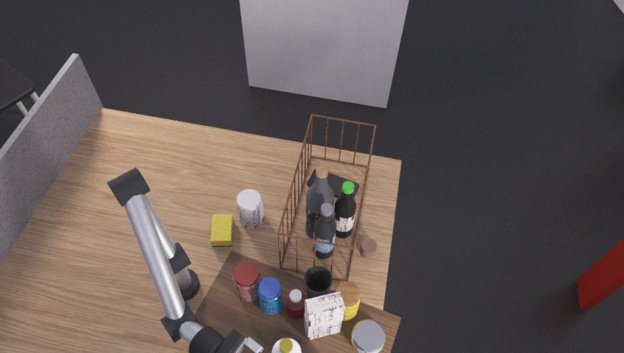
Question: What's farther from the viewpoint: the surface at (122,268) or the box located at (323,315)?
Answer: the surface at (122,268)

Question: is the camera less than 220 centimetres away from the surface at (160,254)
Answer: yes

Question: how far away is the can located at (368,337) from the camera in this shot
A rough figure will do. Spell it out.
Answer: one hundred twenty-three centimetres

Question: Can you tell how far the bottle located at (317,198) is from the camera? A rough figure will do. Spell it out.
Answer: one hundred twenty-six centimetres

